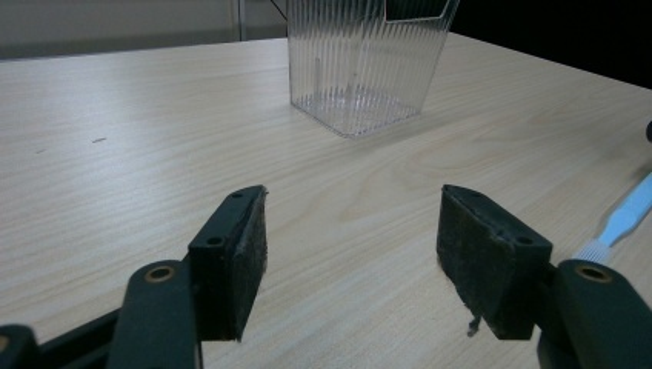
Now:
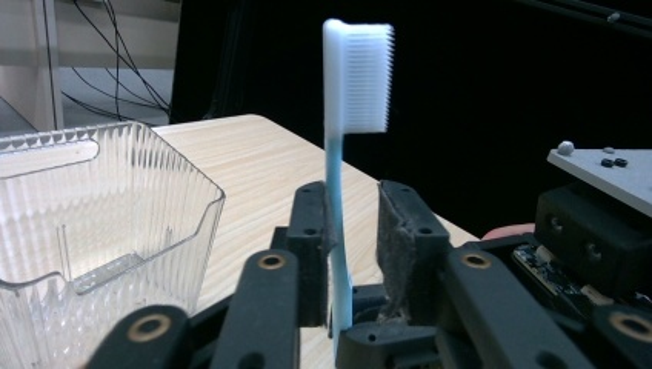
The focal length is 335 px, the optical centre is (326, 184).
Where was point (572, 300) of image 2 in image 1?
out of view
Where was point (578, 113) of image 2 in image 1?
out of view
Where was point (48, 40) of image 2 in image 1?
[240, 19]
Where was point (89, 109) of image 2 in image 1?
hidden
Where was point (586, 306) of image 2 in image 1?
out of view
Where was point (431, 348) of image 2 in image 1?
moved
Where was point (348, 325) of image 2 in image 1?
moved
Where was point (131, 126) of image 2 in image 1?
out of view
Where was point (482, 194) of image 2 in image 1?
out of view
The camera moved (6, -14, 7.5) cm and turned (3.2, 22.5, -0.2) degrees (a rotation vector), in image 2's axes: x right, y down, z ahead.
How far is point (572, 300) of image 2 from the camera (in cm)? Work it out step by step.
Same point in image 1: out of view, so can't triangulate
Depth ≈ 14.0 cm
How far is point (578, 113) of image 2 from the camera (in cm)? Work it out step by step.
Same point in image 1: out of view, so can't triangulate
Depth ≈ 77.6 cm
